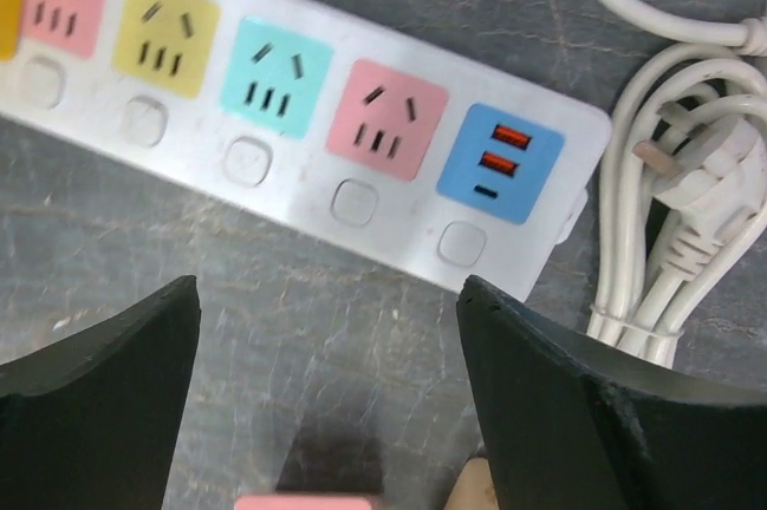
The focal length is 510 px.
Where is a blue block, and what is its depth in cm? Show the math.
Position in the image: (501, 194)
Endpoints: (481, 210), (519, 118)
Size in the image = sqrt((519 - 481)**2 + (210 - 118)**2) = 100 px
Actual size ~ 3.4 cm
Depth = focal length * actual size / size in the image = 510 * 3.4 / 100 = 17.3 cm
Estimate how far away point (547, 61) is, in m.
0.193
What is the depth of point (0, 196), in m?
0.241
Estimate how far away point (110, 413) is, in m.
0.089
